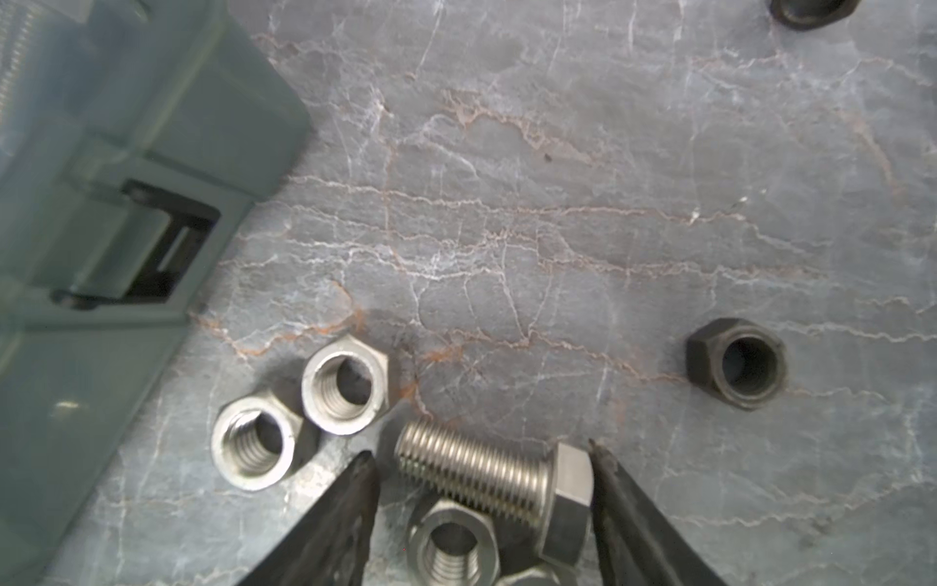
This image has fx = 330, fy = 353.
Increasing the gripper's distance from the black nut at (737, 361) requires a lateral move to the left.
The side of the image the black nut must move toward to reach the silver screw is the left.
For the black nut versus the silver screw in the camera frame, the vertical direction is up.
